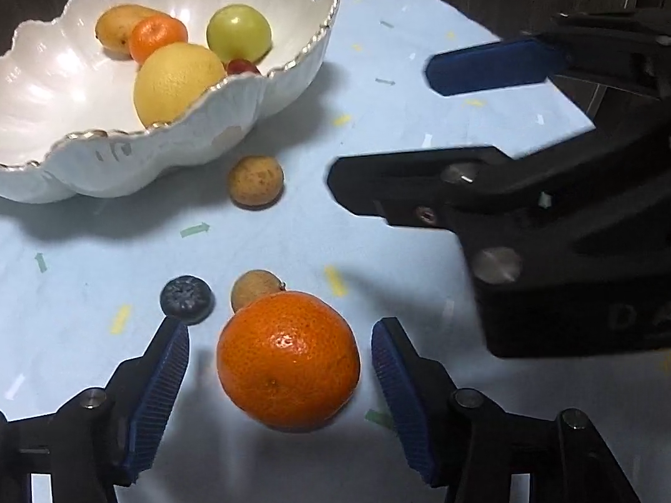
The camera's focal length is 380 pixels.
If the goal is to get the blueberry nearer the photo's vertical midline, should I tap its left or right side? Left.
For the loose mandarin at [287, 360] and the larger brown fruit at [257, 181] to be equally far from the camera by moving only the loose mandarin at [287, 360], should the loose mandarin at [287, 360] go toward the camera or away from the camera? Away from the camera.
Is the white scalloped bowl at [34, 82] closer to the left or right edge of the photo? Left.
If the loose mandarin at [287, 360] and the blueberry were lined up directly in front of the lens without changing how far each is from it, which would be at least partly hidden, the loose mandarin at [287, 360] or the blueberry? The blueberry.
